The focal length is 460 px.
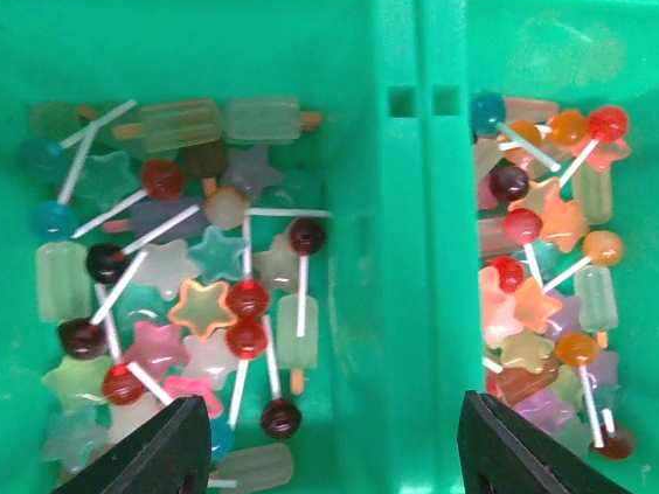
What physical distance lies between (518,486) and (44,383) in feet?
0.485

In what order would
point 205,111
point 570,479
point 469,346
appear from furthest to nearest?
point 205,111, point 469,346, point 570,479

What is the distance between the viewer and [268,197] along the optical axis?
167 mm

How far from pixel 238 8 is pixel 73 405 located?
0.440ft

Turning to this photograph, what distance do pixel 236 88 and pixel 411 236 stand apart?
0.088 meters

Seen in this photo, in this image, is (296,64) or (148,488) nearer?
(148,488)

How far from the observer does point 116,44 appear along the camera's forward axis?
0.404ft

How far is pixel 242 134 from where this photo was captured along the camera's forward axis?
0.161 metres

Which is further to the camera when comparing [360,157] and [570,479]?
[360,157]

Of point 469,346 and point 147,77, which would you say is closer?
point 469,346

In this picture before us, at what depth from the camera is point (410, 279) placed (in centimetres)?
9.9

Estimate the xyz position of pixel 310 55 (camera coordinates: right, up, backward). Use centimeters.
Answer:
(-0.6, 5.6, -13.4)

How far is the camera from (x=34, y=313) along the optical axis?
0.485 feet

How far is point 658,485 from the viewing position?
6.42 inches

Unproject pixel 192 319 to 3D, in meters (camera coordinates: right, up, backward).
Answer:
(-0.047, -0.025, -0.158)

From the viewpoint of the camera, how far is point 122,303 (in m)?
0.155

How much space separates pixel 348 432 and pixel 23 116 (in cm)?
14.6

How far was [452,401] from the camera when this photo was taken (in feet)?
0.321

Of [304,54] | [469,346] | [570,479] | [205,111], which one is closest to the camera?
[570,479]

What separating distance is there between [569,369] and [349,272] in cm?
10.8

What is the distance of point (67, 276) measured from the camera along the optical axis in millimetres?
152

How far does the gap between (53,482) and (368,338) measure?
0.402ft

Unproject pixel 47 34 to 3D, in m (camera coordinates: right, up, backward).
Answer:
(-0.072, 0.054, -0.117)
